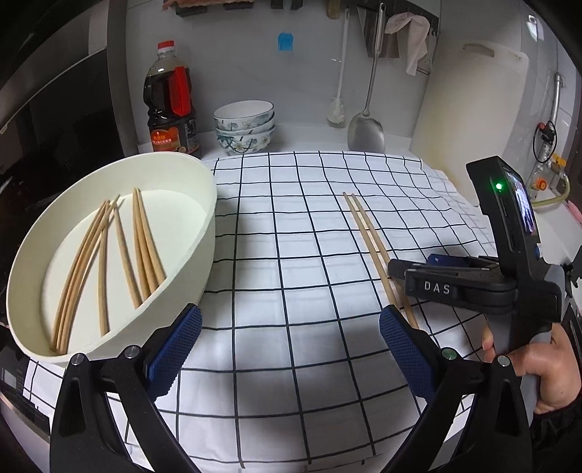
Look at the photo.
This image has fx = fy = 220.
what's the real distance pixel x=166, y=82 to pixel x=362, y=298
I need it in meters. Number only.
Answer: 0.441
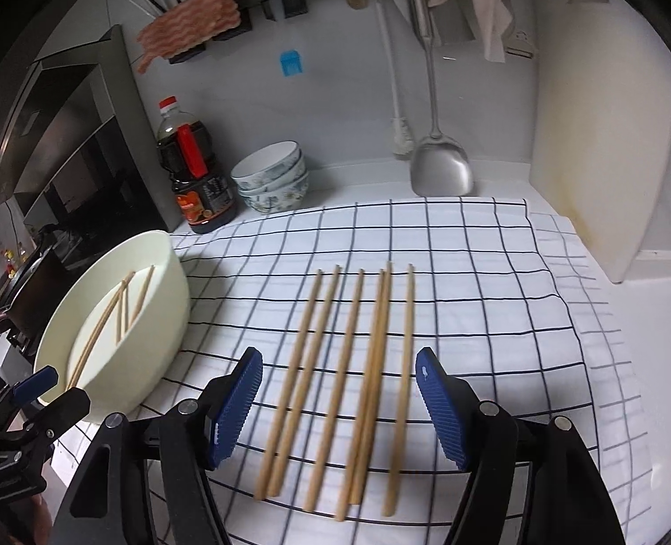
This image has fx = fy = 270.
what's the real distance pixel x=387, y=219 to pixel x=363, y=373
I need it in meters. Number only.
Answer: 0.207
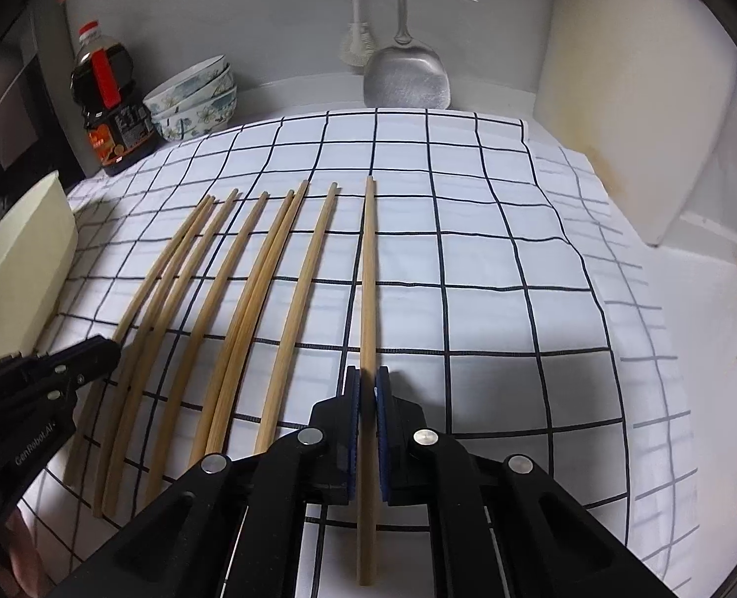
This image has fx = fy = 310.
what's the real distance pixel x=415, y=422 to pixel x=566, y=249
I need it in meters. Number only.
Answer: 0.154
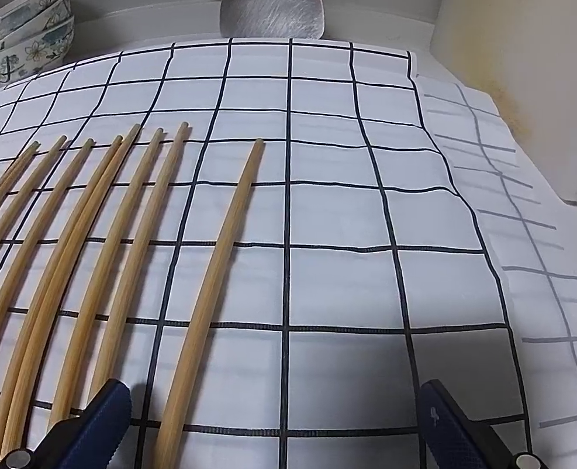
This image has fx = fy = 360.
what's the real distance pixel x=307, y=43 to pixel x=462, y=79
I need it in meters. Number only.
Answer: 0.175
